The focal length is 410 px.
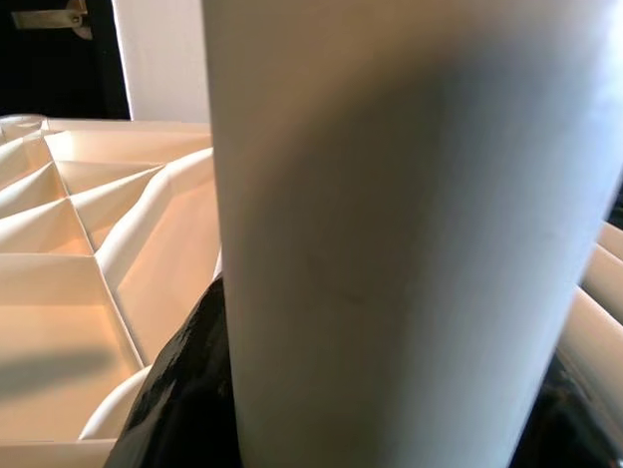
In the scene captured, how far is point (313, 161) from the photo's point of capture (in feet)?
0.16

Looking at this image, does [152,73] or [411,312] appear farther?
[152,73]

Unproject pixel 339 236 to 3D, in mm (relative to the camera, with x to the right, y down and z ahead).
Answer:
(3, 0, 50)

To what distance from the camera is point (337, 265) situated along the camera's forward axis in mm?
51

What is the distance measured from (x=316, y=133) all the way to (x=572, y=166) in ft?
0.10

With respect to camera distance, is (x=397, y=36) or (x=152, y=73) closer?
(x=397, y=36)

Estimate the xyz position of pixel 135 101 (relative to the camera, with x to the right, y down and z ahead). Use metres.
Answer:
(-0.270, -0.203, 0.610)

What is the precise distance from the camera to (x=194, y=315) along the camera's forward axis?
69 mm

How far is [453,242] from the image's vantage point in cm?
4.8

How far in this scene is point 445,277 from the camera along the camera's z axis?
5.0cm

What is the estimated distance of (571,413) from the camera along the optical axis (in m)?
0.06

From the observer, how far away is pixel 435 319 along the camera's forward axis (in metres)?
0.05

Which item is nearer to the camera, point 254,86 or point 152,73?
point 254,86

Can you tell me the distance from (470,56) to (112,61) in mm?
663

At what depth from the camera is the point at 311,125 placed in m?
0.05

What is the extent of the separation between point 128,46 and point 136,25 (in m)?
0.03

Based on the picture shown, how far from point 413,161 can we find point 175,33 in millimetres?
624

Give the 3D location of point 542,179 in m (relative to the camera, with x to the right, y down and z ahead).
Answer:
(0.027, -0.006, 0.047)

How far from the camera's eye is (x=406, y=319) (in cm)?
5.2

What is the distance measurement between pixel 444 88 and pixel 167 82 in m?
0.63
